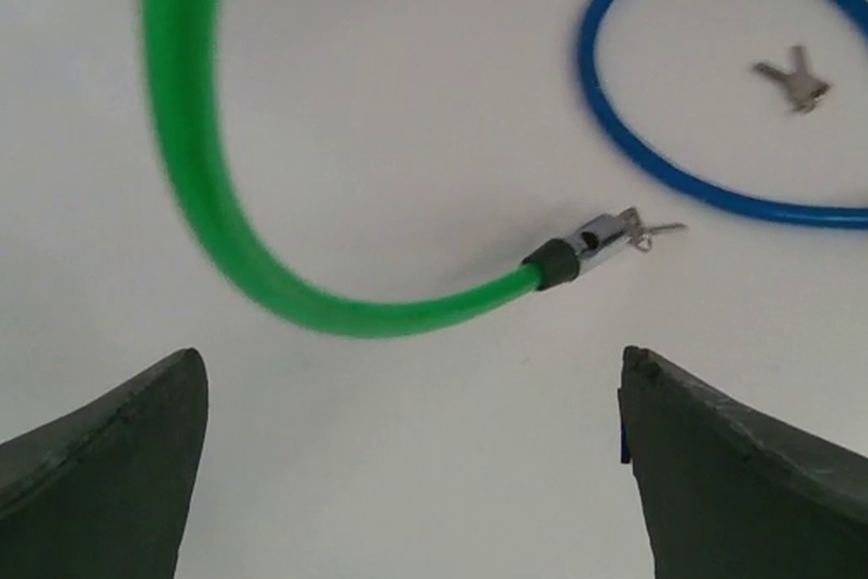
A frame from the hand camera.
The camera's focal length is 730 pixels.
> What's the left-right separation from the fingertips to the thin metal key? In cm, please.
right by 22.2 cm
